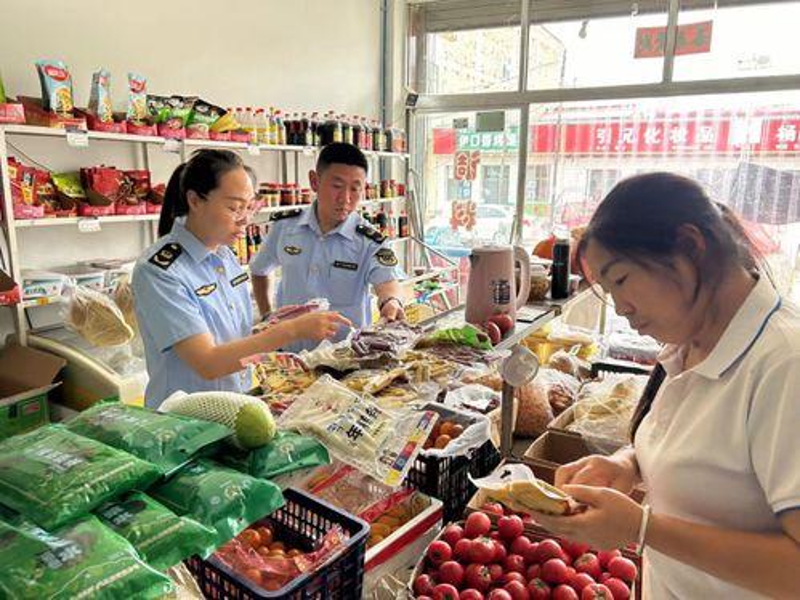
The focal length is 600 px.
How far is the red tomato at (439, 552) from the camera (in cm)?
131.7
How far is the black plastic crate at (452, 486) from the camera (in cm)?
148.4
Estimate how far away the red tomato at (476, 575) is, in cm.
131.6
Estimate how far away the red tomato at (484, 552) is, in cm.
134.8
